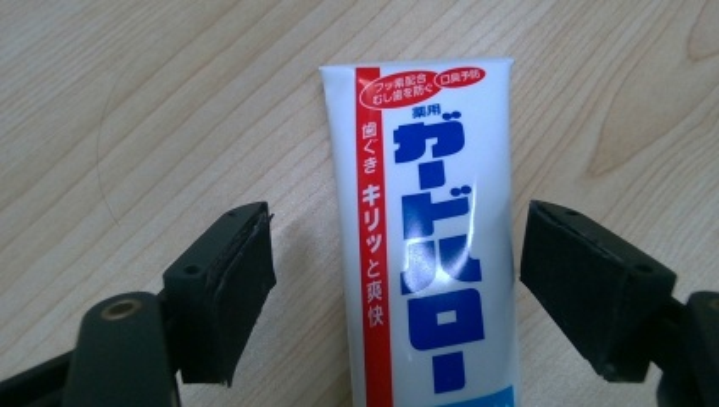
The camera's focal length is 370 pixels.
(1) Between point (613, 285) and point (641, 109), which is nearer the lens?
Solution: point (613, 285)
(2) Range to point (574, 195), in millimeters?
Solution: approximately 121 mm
(3) I'd like to know the distance between point (613, 285) and point (133, 336). (Unit: millimeters)
Solution: approximately 83 mm
(4) camera to point (543, 122) distance pls
(Unit: millimeters)
Solution: approximately 125 mm
